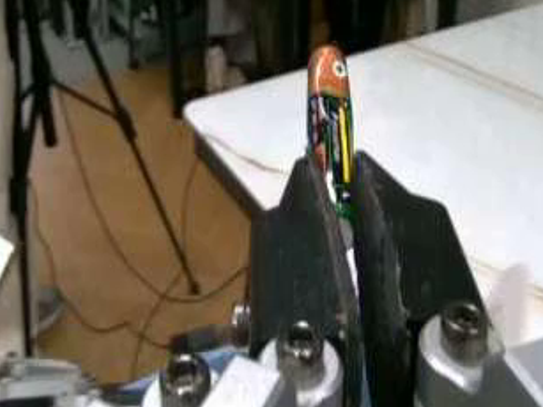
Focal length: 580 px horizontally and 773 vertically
[INFO] pixel column 13, row 138 depth estimate: 119.2 cm
[INFO] pixel column 499, row 211 depth (from camera): 62.9 cm
[INFO] pixel column 13, row 138 → pixel column 269, row 121 length: 66.9 cm
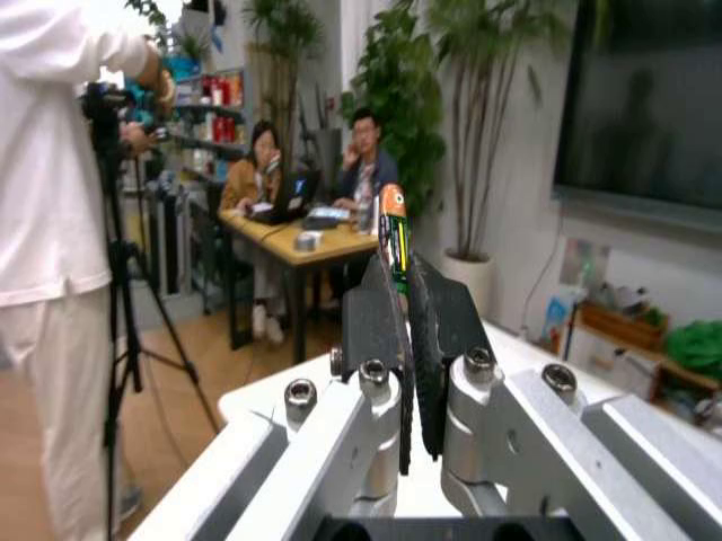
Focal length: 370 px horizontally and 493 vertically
[INFO] pixel column 208, row 142 depth estimate: 324.8 cm
[INFO] pixel column 633, row 197 depth (from camera): 200.7 cm
[INFO] pixel column 570, row 355 → pixel column 359, row 147 length: 165.5 cm
